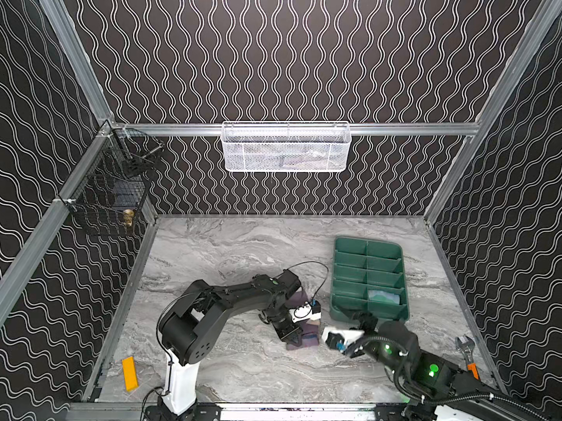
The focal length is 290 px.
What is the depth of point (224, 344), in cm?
89.3
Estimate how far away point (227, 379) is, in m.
0.830
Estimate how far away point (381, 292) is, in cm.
94.1
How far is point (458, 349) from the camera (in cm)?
87.6
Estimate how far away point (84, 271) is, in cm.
84.2
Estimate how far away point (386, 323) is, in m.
0.593
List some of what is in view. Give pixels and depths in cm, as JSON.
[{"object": "yellow block", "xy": [130, 366], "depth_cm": 85.0}]
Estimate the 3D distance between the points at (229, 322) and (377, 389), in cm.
47.4
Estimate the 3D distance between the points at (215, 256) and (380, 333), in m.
0.694
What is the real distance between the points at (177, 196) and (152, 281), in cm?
37.1
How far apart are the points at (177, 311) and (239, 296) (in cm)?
11.8
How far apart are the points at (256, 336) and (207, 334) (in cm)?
43.1
